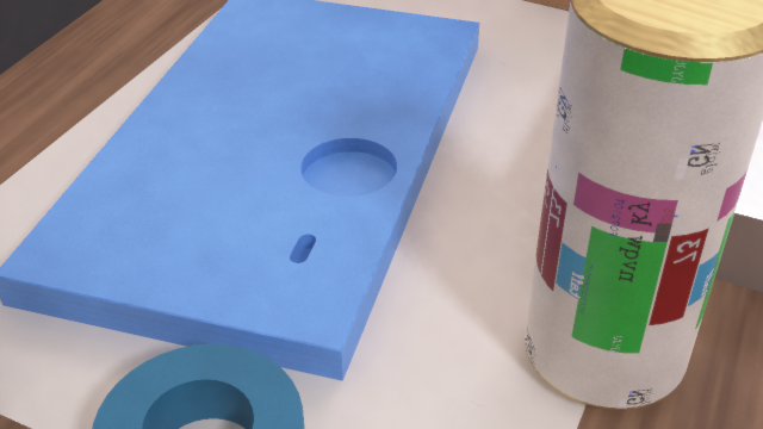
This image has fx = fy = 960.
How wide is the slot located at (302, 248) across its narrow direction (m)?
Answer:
~0.006 metres
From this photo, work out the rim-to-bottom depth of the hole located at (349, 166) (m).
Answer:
~0.007 metres
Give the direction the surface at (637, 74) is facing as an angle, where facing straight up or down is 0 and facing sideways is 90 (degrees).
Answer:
~90 deg
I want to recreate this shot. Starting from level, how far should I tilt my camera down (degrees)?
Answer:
~40 deg
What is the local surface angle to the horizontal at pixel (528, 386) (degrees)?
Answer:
~0 deg
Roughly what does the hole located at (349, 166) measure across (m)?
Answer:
~0.038 metres
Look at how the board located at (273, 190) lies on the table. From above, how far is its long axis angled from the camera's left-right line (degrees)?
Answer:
~74 deg
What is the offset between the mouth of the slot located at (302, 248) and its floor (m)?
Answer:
~0.007 metres
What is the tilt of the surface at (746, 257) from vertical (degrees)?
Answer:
~0 deg
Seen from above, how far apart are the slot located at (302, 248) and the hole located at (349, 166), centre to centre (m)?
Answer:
~0.050 metres
